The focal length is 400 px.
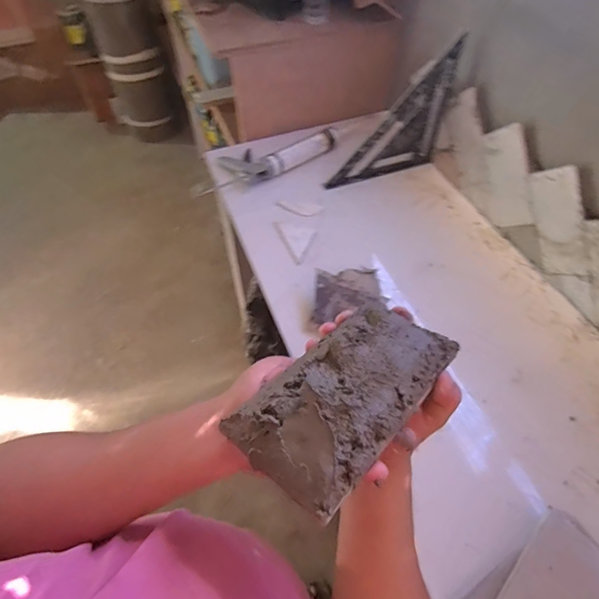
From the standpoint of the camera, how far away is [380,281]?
2.610ft

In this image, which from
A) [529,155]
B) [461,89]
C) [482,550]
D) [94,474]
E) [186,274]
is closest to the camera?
[94,474]

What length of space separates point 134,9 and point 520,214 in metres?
2.225

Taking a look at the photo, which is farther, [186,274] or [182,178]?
[182,178]

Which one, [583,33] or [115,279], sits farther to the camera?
[115,279]

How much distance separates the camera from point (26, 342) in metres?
1.741

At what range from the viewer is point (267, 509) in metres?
1.326

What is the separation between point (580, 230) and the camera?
0.714 meters

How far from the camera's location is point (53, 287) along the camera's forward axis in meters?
1.966

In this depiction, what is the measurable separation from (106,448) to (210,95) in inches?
53.97

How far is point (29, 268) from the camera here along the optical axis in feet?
6.785

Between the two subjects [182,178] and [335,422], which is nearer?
[335,422]

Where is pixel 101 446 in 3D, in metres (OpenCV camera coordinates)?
(-0.158, 0.117, 0.320)

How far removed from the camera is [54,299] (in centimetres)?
191.1

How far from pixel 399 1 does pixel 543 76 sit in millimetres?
484

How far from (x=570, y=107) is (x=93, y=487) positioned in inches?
33.44

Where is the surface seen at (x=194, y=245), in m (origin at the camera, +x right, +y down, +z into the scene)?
(-0.534, -0.276, 2.034)

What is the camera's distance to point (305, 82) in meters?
1.040

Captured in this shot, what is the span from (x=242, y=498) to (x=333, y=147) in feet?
3.749

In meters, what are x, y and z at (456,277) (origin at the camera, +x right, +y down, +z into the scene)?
(0.321, -0.044, 0.818)

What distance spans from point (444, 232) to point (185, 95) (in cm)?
173.6

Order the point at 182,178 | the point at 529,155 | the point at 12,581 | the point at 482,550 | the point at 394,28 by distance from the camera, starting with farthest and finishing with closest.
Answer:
the point at 182,178, the point at 394,28, the point at 529,155, the point at 482,550, the point at 12,581

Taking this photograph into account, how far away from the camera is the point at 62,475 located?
30.4 cm
